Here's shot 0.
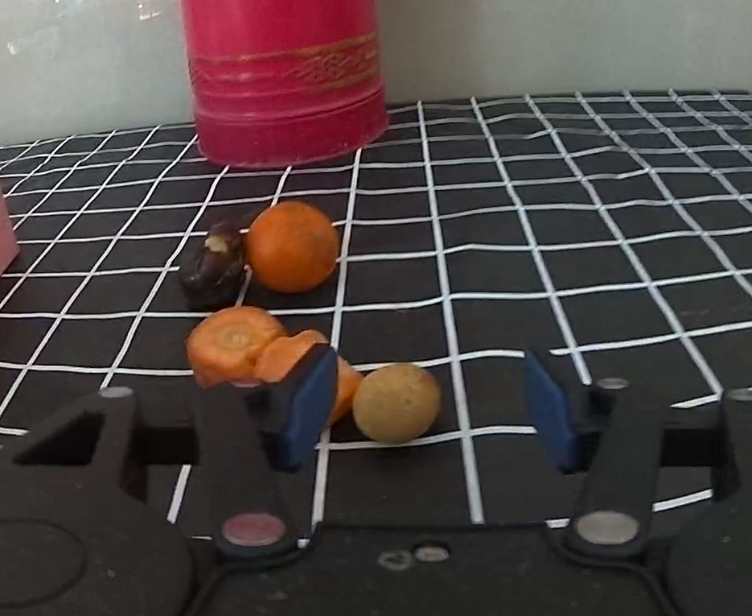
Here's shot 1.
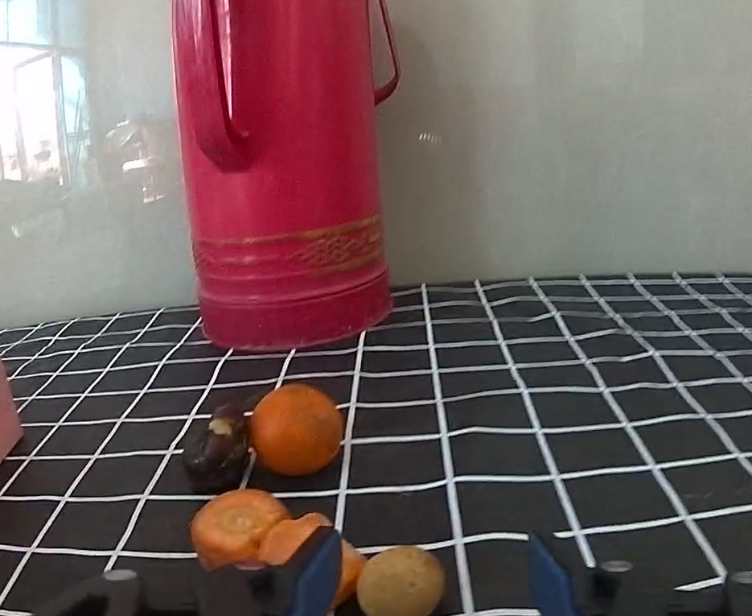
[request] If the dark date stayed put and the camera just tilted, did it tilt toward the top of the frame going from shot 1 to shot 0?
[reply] no
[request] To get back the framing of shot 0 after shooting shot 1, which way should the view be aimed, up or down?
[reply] down
